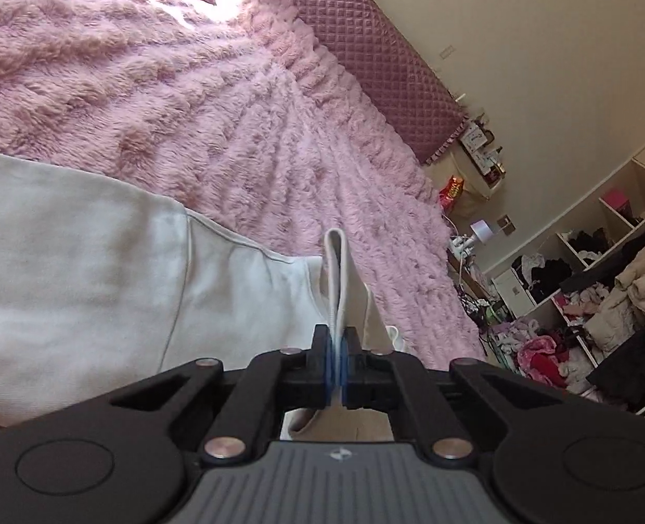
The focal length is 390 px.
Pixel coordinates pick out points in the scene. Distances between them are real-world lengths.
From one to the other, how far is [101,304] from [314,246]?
338mm

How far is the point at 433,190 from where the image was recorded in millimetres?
1689

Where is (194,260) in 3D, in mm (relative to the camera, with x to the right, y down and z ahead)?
(-98, -1, 287)

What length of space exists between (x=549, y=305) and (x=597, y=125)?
1325mm

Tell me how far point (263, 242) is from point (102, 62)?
0.279m

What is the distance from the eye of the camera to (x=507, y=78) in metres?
1.962

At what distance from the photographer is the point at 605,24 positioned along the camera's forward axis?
1.652 metres

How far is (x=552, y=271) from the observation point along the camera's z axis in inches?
98.33

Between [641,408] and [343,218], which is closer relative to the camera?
[343,218]

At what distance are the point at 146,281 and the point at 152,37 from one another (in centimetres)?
47.2

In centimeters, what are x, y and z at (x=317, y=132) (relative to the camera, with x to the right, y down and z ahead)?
(-1.6, -37.3, 107.8)

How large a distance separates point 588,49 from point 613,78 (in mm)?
311

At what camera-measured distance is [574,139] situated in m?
2.161

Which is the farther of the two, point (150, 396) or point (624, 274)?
point (624, 274)

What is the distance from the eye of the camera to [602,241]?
242.2 centimetres

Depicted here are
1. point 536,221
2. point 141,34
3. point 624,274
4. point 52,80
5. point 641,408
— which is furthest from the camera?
point 536,221

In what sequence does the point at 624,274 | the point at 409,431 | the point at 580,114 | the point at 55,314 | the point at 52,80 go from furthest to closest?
the point at 580,114 > the point at 624,274 > the point at 52,80 > the point at 55,314 > the point at 409,431

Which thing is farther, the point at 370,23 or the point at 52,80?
the point at 370,23

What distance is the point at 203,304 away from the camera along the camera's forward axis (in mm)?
270

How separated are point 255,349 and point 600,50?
2778mm

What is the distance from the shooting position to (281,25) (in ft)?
4.295

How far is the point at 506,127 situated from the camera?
2133 millimetres

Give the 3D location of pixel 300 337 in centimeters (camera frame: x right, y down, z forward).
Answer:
(-2.0, 6.9, 34.9)
